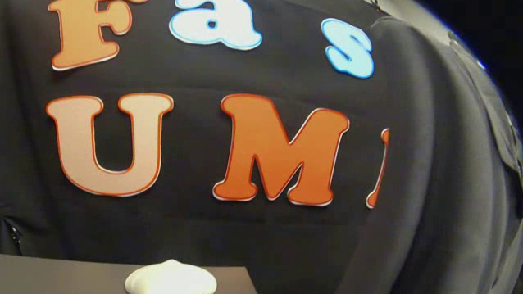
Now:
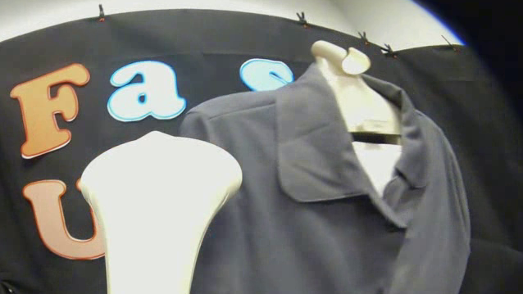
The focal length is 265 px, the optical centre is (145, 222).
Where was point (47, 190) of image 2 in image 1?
[79, 108]
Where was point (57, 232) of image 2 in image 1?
[83, 159]
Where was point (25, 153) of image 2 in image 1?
[56, 64]
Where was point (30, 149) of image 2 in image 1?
[64, 60]
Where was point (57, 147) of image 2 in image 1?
[100, 60]
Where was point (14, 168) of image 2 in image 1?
[38, 85]
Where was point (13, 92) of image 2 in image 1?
[52, 6]
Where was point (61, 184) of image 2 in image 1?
[97, 101]
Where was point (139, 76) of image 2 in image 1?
[210, 4]
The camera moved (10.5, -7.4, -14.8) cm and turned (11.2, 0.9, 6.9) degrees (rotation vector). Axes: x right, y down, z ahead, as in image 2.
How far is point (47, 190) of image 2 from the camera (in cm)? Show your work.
In image 1: (79, 108)
Lens distortion: too large to triangulate
Depth ≈ 86.4 cm
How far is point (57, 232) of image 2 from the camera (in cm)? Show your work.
In image 1: (83, 159)
Lens distortion: too large to triangulate
Depth ≈ 91.3 cm
